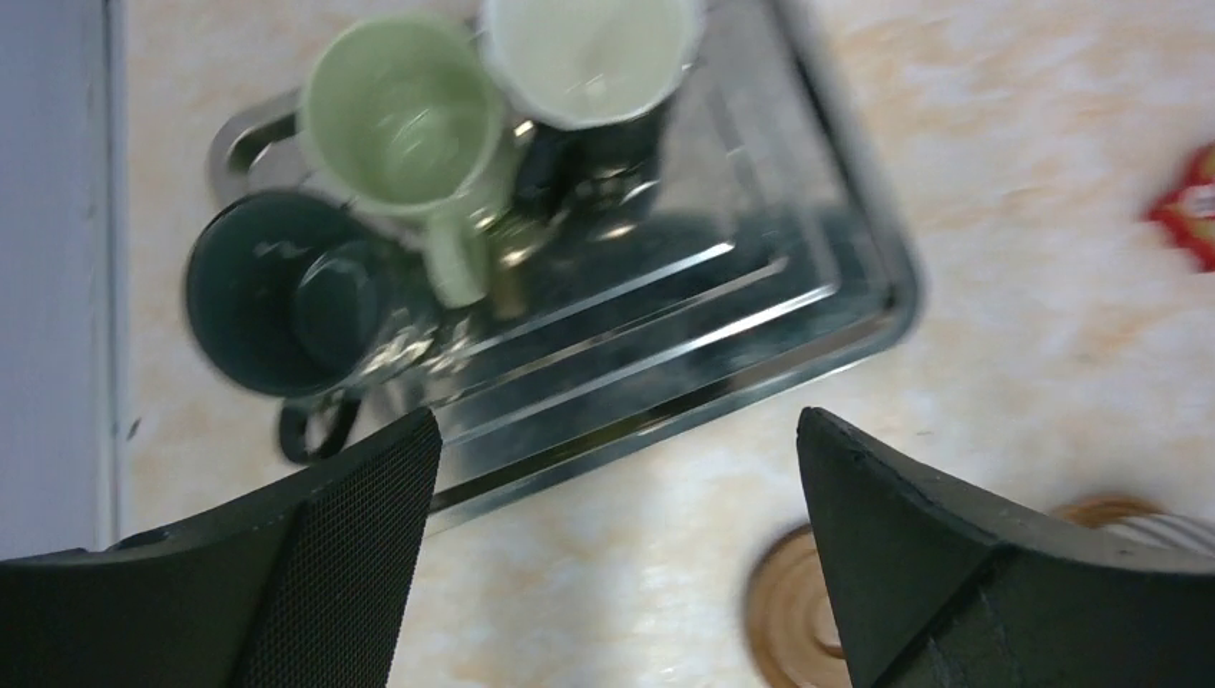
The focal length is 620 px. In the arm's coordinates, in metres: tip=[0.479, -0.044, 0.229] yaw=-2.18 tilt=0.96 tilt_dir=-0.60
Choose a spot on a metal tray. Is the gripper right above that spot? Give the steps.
Metal tray: pixel (702, 294)
Spot straight below the gripper: (622, 411)
Error right in the picture: about 0.045 m
Error up in the picture: about 0.064 m
Picture right, in the arm's axes = (cos(yaw), sin(yaw)) = (cos(-2.18), sin(-2.18)) = (-0.572, -0.820)
Picture up, in the arm's axes = (-sin(yaw), cos(yaw)) = (0.820, -0.572)
Move = error right * picture right + error up * picture up = 0.045 * (-0.572, -0.820) + 0.064 * (0.820, -0.572) = (0.027, -0.074) m
Target = tip + move = (0.479, -0.044) + (0.027, -0.074) = (0.506, -0.118) m
Distance to move = sqrt(0.027^2 + (-0.074)^2) = 0.079 m
Lined up (within 0.02 m)? 0.079 >= 0.02, so no
